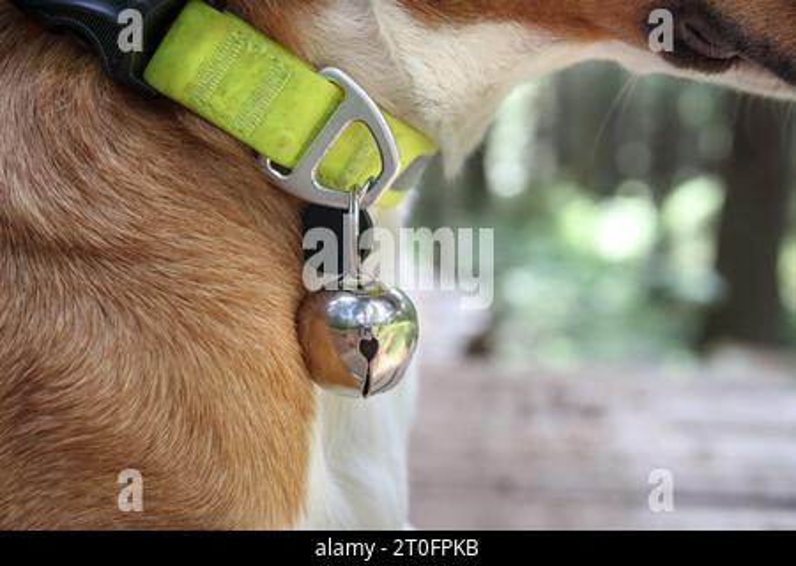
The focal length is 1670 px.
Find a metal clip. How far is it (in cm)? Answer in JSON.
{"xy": [328, 140], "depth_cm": 36.2}
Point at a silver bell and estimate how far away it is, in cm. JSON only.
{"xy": [358, 329], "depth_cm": 36.3}
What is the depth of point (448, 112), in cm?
39.5
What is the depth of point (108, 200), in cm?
36.4
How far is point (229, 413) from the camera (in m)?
0.365
